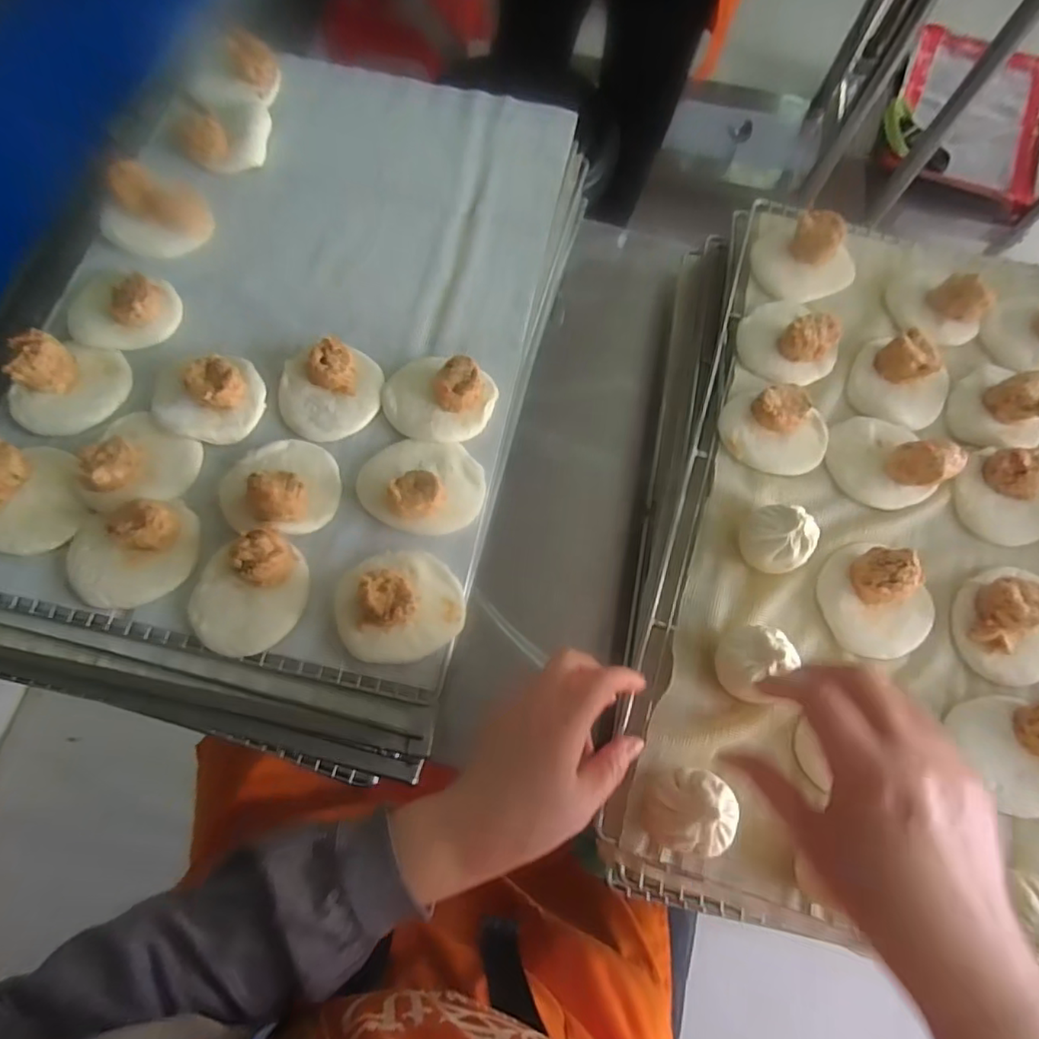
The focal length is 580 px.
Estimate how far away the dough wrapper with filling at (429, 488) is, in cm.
43.0
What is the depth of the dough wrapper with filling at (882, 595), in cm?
41.1
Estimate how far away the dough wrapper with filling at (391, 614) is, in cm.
40.3
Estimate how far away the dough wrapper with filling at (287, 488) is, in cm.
42.4
